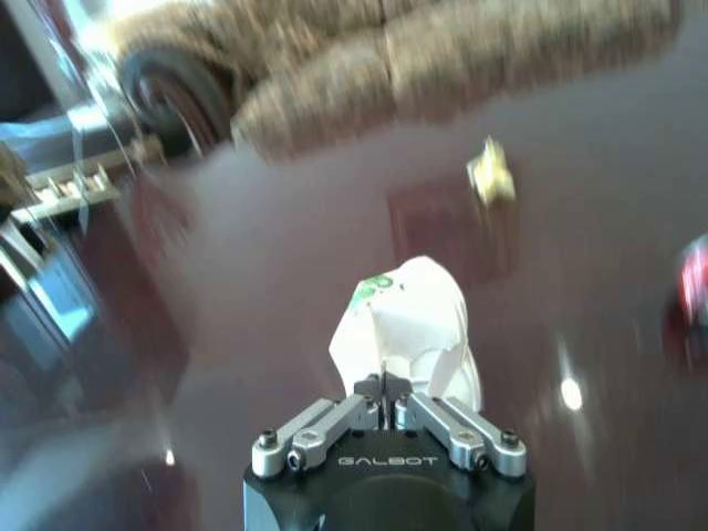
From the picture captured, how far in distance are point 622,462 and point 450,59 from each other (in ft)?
3.375

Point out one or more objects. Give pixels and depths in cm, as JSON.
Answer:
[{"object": "crumpled white tissue", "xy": [412, 333], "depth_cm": 22.2}]

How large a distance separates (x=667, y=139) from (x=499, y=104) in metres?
0.244

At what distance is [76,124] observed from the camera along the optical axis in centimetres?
130.9

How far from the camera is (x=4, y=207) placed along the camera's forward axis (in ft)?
3.050

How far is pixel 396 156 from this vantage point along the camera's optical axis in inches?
23.00

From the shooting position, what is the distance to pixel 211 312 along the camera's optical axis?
0.429 metres

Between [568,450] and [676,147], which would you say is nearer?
[568,450]

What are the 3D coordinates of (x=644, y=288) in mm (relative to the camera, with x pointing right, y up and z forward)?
(243, -12, 306)

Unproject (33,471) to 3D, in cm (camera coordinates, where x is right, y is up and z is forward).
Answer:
(-30.4, -14.1, 33.2)

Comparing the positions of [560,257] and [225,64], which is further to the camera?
[225,64]

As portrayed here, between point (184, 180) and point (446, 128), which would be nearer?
point (446, 128)

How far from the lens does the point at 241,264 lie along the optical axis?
48.2cm

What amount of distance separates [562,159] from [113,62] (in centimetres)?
169.2

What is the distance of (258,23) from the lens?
4.236 ft

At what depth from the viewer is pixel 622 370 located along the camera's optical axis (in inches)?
10.36

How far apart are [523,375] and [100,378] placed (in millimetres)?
433

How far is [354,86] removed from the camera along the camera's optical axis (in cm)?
112.4
